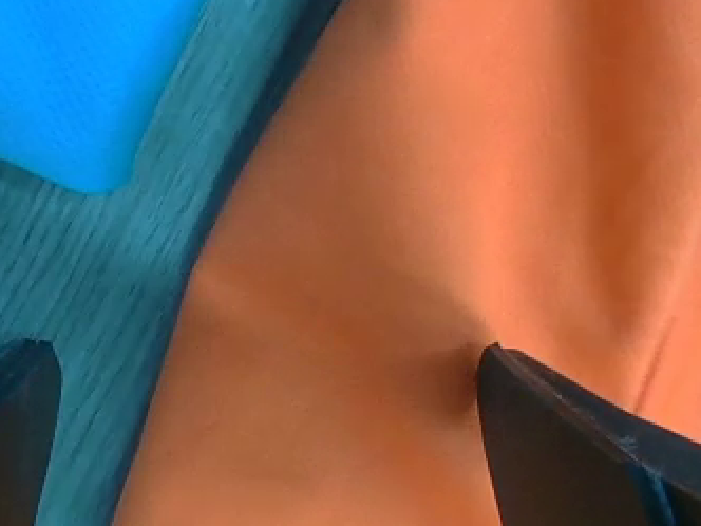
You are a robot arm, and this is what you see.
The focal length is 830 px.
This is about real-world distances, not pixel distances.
Between pixel 450,205 and pixel 357,108, how far is it?
about 2.2 cm

Which is further into the scene, pixel 321,41 or pixel 129,87?
pixel 321,41

I'd like the distance from the camera to pixel 417,140.
about 13.0 cm

What is the true 3D distance from pixel 655,288 to pixel 417,140?
about 5.2 cm

What's the distance from my viewpoint to pixel 357,108?
about 13.0 cm

Roughly how far is pixel 355,311 from pixel 129,87 in the actual scene?
about 5.5 cm

Depth of pixel 450,205 from the viewer?
about 13.6 cm

For this image, determine the depth of pixel 655,288.
about 14.8 cm

